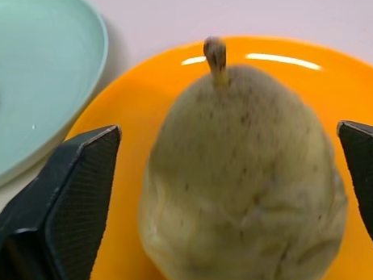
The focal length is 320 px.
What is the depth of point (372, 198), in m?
0.082
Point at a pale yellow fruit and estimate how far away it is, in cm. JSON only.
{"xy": [245, 181], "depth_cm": 8.5}
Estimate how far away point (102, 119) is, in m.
0.167
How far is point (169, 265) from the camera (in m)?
0.096
